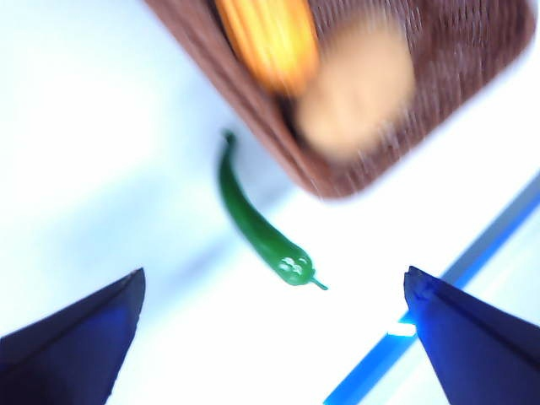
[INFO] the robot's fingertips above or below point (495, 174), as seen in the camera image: below
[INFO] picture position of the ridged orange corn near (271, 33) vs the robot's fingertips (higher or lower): higher
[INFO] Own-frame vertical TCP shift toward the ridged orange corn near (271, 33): up
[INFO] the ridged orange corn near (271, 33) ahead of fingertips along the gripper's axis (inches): 6
